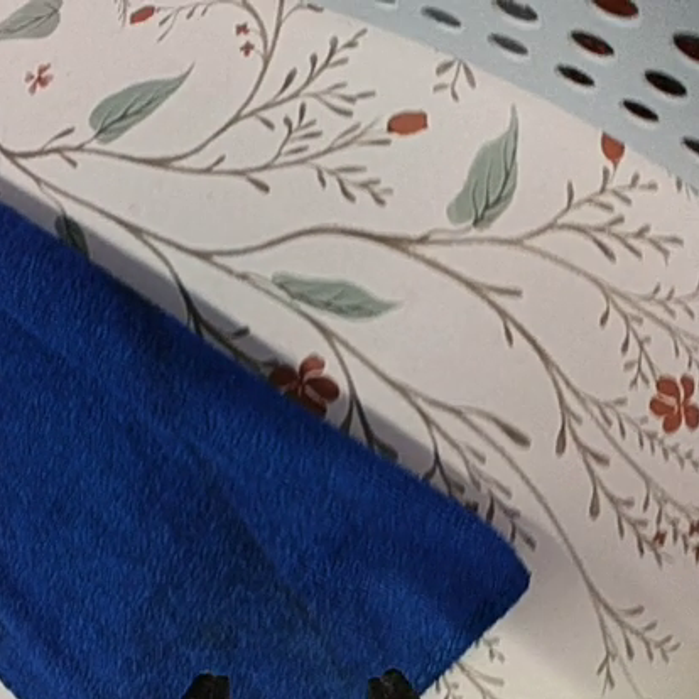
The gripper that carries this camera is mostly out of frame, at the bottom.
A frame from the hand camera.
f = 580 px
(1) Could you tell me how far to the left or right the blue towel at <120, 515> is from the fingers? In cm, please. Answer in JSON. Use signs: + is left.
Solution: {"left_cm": 4.5}
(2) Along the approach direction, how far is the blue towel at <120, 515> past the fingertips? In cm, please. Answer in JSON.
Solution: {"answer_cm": 5.6}
